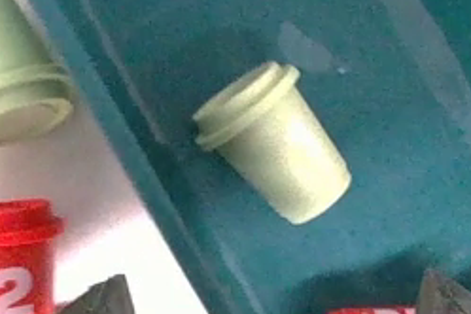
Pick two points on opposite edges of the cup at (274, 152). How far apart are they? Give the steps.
Real size ~ 4.6 cm
Edge pixels: (232, 81), (313, 216)
Apparent size = sqrt((313 - 232)**2 + (216 - 81)**2) = 157 px
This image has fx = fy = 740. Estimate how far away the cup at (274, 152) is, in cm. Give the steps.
Depth = focal length * real size / apparent size = 740 * 4.6 / 157 = 21.7 cm
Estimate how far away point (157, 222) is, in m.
0.168
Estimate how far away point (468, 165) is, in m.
0.246
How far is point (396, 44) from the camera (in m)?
0.246
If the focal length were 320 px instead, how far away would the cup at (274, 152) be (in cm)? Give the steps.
Depth = focal length * real size / apparent size = 320 * 4.6 / 157 = 9.4 cm
